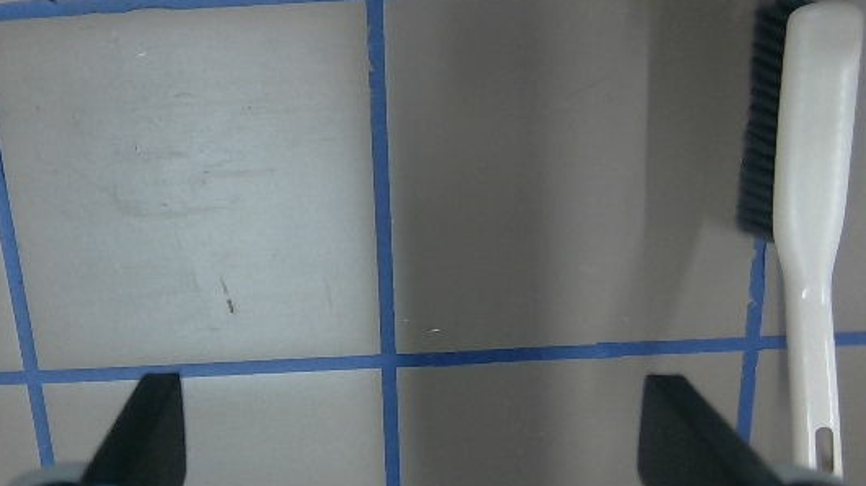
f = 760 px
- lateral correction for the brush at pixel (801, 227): 22.8 centimetres to the right
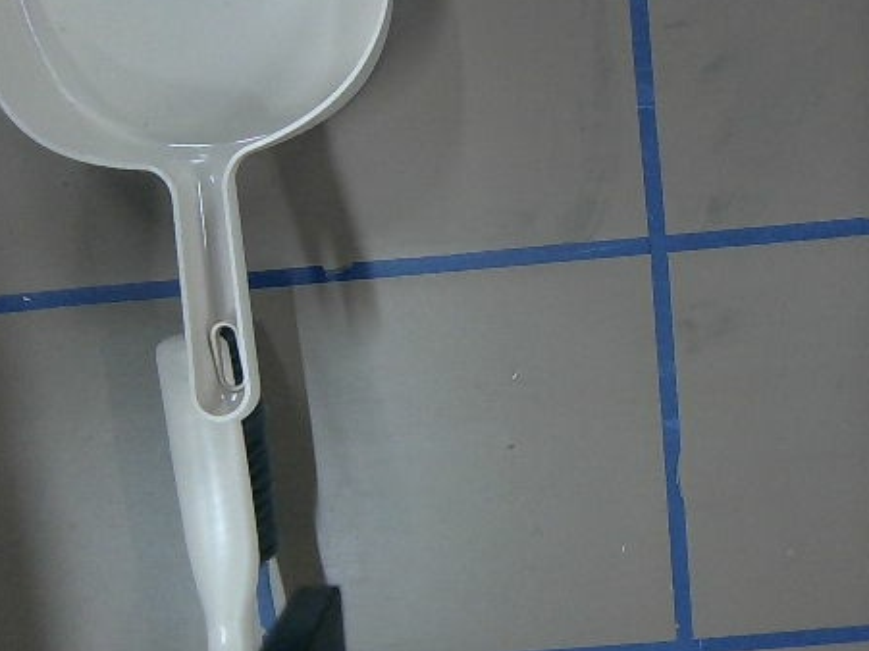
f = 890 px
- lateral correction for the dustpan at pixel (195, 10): 20.7 centimetres to the left
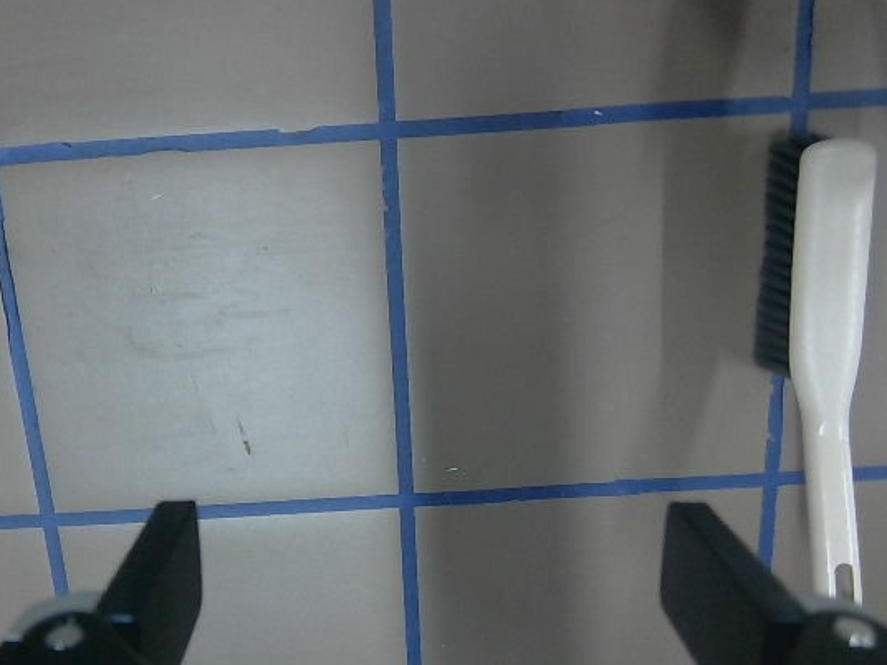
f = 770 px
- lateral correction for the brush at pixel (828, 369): 23.2 centimetres to the right
